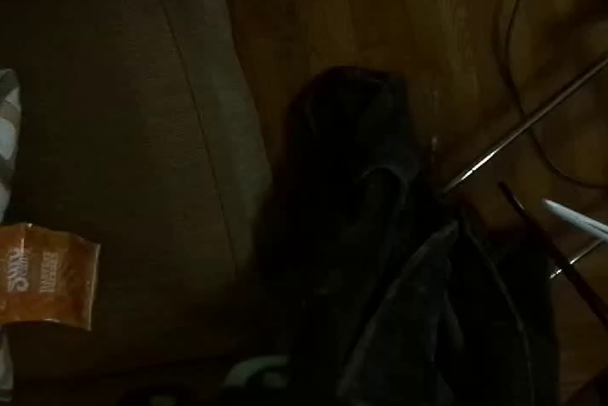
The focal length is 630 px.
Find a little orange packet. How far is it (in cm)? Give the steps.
Pixel: (40, 276)
Edge pixels: (35, 321), (43, 227)
Size in the image = √((43 − 35)² + (321 − 227)²) = 94 px
Physical size ≈ 12.4 cm
Distance from the camera = focal length × physical size ÷ size in the image = 630 × 12.4 ÷ 94 = 83.1 cm
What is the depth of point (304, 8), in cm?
116.3
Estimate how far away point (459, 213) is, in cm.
113.6
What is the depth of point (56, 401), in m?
0.929
